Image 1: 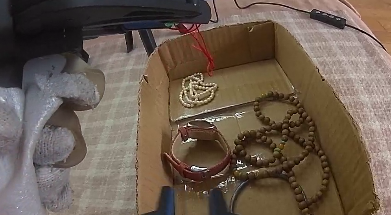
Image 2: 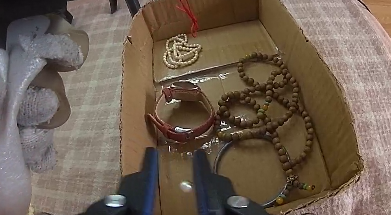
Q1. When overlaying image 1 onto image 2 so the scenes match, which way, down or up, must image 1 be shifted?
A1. up

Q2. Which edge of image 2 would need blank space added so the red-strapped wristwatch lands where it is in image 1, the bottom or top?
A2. top

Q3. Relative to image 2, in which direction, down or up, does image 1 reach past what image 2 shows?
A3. up

